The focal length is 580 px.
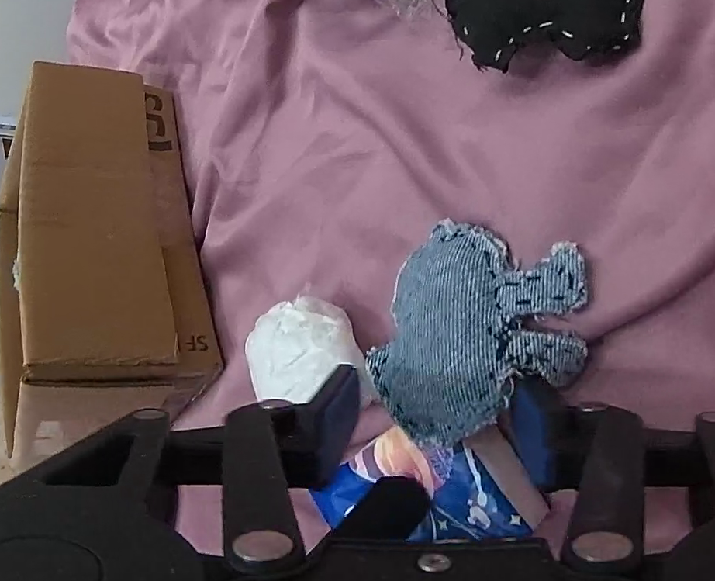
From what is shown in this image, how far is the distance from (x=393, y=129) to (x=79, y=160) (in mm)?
181

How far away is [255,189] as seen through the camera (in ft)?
0.806

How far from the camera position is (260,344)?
20.1 cm

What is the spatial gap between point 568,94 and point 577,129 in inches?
0.40

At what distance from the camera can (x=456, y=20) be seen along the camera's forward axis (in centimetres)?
14.2

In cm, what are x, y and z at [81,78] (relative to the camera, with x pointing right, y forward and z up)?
(-16.6, 29.5, 11.8)

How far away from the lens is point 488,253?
0.154 metres

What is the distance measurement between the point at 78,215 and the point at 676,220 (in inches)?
9.86

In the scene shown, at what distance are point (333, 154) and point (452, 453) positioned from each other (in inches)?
4.46

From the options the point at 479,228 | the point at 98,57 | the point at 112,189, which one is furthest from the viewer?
the point at 98,57

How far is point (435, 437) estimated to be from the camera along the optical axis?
0.154 meters

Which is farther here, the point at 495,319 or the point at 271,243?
the point at 271,243

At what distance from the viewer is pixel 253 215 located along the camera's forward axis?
0.245 meters

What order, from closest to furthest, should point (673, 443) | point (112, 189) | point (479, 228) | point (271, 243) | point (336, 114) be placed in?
point (673, 443) → point (479, 228) → point (336, 114) → point (271, 243) → point (112, 189)

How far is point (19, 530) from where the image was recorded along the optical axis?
0.057m

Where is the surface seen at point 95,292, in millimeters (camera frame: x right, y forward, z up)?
(-118, 241, -3)

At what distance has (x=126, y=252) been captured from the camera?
10.31 inches

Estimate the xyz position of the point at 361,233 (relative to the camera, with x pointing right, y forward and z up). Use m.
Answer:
(0.001, 0.201, 0.020)

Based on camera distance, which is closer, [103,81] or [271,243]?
[271,243]

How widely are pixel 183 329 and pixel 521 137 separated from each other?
179 mm

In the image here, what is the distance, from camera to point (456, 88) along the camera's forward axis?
16.7 cm

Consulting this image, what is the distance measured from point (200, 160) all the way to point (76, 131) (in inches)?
2.85

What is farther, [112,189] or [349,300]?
[112,189]
